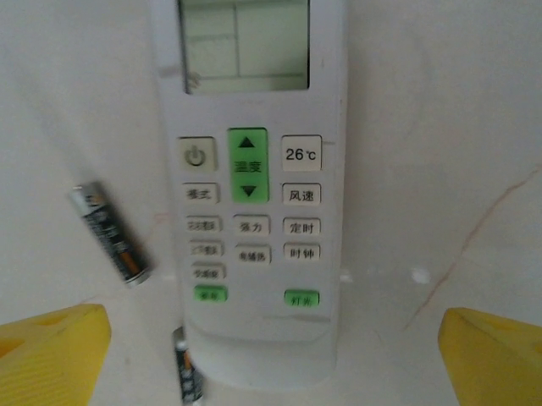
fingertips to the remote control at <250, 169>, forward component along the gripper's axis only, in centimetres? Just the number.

2.2

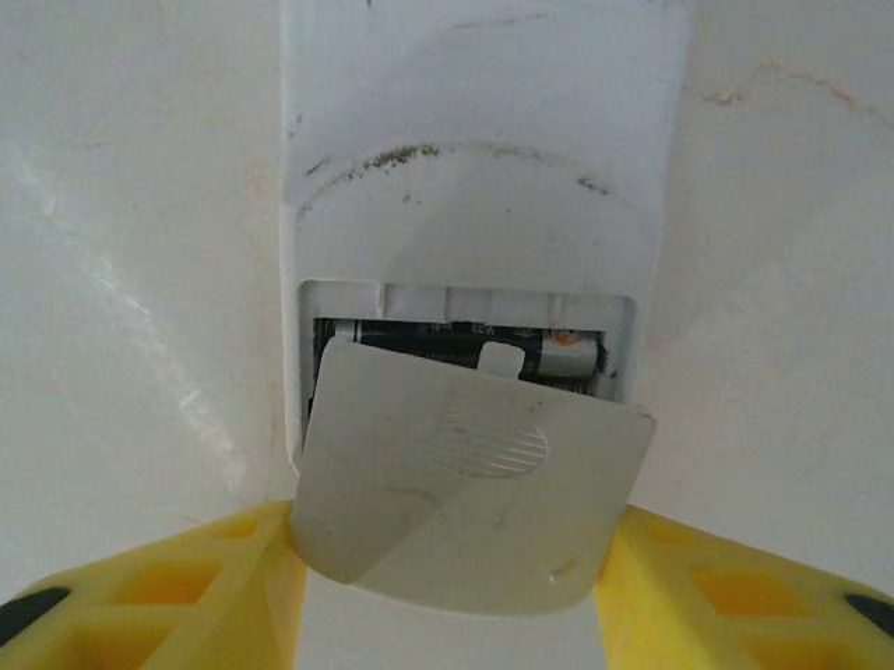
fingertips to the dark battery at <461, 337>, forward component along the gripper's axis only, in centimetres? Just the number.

0.7

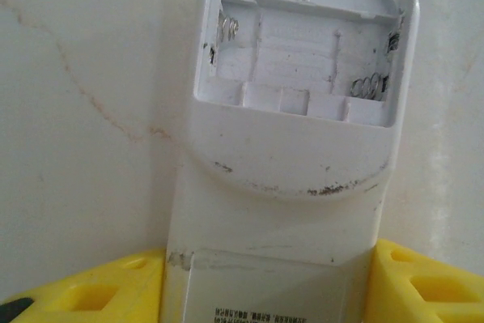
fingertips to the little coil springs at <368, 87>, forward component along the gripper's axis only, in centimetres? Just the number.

1.4

